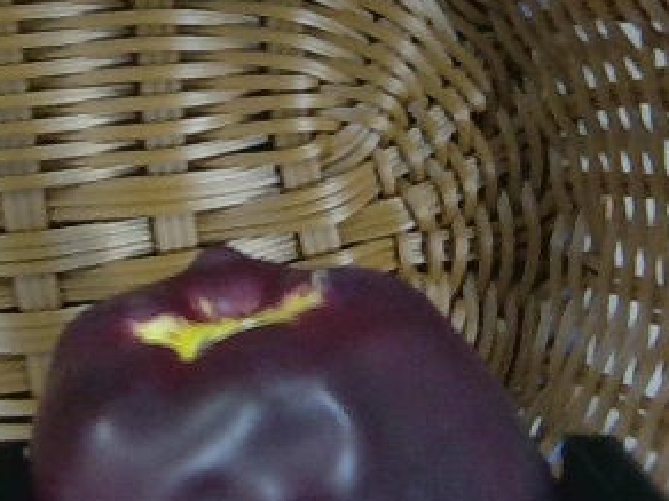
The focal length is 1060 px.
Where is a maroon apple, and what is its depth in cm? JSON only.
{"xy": [280, 460], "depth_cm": 13.6}
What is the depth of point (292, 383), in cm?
14.1
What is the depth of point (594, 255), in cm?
23.7
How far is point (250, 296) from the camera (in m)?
0.156
